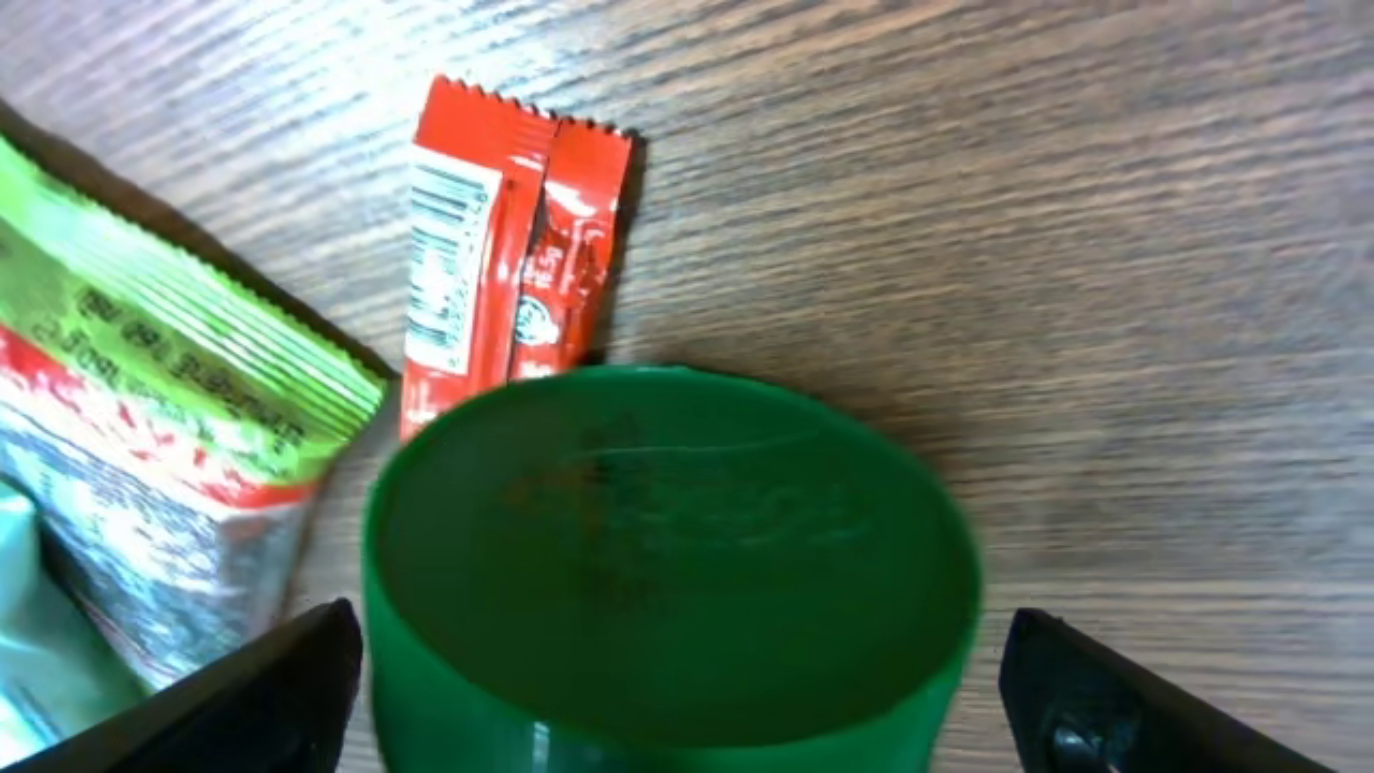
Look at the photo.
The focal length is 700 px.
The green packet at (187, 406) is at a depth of 12.5 centimetres.
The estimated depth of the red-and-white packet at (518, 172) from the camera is 10.1 centimetres.
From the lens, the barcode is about 10.4 centimetres away.
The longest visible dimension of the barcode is 3.3 centimetres.
